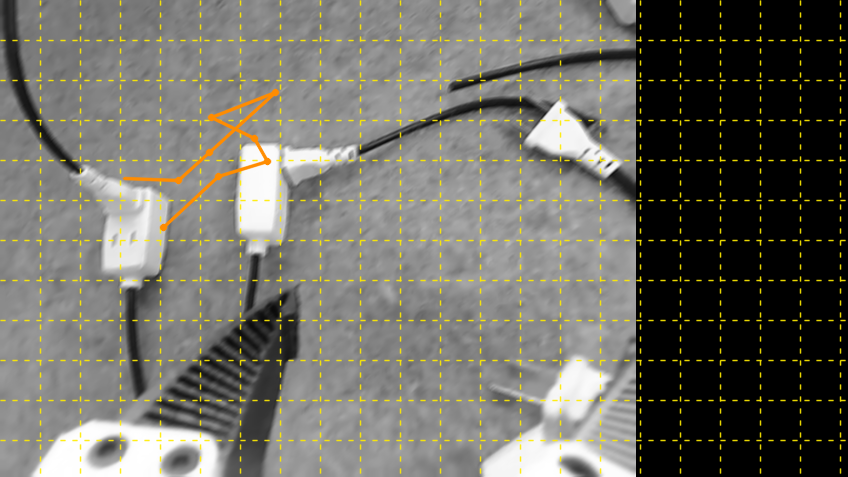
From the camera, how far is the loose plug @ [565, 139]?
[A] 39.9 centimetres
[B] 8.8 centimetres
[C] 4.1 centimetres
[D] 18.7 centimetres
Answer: D
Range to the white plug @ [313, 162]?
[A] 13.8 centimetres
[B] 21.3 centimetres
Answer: B
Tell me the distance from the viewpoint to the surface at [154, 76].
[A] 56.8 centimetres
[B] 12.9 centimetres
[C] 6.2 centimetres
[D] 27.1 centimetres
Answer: D
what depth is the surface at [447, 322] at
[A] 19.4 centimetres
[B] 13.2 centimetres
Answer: A
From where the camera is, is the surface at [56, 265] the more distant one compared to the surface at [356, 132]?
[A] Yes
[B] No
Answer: A
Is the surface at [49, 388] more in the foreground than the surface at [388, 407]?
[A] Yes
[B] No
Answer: B
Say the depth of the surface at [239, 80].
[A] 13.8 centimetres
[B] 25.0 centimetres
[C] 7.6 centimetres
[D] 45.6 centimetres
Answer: B
